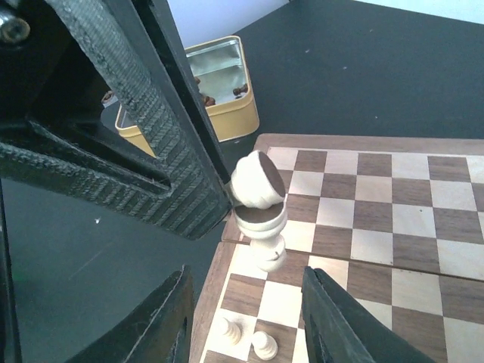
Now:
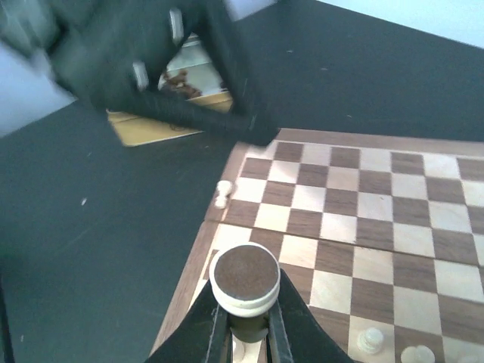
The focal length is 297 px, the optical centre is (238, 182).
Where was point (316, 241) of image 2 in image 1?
[347, 263]
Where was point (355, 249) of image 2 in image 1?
[393, 271]
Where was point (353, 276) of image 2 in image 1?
[393, 304]
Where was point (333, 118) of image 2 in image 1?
[358, 120]
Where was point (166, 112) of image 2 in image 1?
moved
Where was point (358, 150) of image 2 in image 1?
[390, 156]
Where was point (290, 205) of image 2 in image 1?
[314, 221]
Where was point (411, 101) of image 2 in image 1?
[446, 97]
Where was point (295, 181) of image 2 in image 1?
[319, 194]
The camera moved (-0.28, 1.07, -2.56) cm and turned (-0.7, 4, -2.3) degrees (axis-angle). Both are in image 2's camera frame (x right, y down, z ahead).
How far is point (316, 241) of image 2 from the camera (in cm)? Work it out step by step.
In image 1: (347, 263)
Lens distortion: small
With the camera's turn undone = (347, 263) rotated by (0.7, -4, 2.3) degrees = (321, 261)
Disparity in y = 261 − 241 = 20 px
Pixels from centre = 261 − 182 = 79 px
Depth = (focal length × move down − pixels from centre × move ahead) ÷ disparity = (297 × 1.07 − 79 × (-2.56)) ÷ 20 = (317.79 − (-202.24)) ÷ 20 = 520.03 ÷ 20 = 26.0 cm
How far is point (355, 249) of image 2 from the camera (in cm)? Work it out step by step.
In image 1: (393, 271)
Lens distortion: small
With the camera's turn undone = (393, 271) rotated by (0.7, -4, 2.3) degrees = (364, 270)
Disparity in y = 270 − 249 = 21 px
Pixels from centre = 270 − 182 = 88 px
Depth = (focal length × move down − pixels from centre × move ahead) ÷ disparity = (297 × 1.07 − 88 × (-2.56)) ÷ 21 = (317.79 − (-225.28)) ÷ 21 = 543.07 ÷ 21 = 25.9 cm
